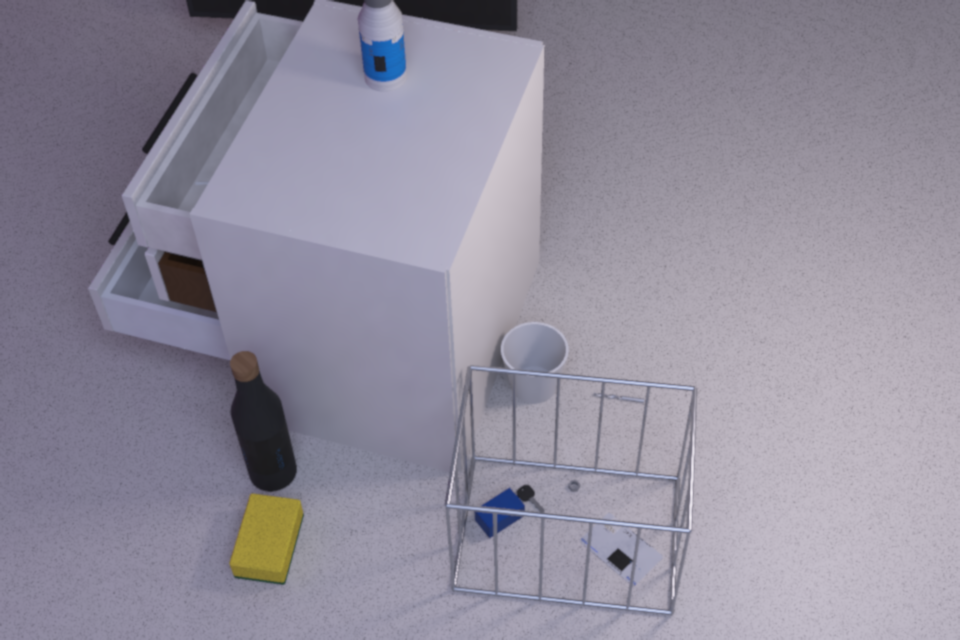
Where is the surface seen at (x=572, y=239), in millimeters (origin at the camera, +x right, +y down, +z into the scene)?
(130, -113, 1895)

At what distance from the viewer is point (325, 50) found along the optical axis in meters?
1.56

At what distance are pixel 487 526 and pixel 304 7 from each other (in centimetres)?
89.6

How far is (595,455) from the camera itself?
5.357 ft

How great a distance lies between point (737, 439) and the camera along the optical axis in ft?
5.54

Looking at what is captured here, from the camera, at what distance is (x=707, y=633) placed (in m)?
1.53

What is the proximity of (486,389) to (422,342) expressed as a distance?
25.8cm

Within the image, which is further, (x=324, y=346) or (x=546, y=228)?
(x=546, y=228)

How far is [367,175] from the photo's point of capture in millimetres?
1441

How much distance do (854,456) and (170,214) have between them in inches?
34.31

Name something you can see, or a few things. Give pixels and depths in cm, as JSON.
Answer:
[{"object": "cup", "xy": [534, 355], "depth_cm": 174.4}, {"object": "sponge", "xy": [267, 539], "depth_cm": 157.6}]

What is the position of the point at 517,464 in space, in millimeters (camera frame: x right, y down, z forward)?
(46, 178, 1669)

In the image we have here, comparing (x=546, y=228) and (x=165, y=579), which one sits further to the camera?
(x=546, y=228)

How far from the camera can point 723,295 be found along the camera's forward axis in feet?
6.00

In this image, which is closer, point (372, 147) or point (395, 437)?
point (372, 147)

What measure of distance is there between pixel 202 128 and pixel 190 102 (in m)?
0.04

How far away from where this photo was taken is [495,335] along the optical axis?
1680 millimetres

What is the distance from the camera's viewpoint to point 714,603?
155.4 cm
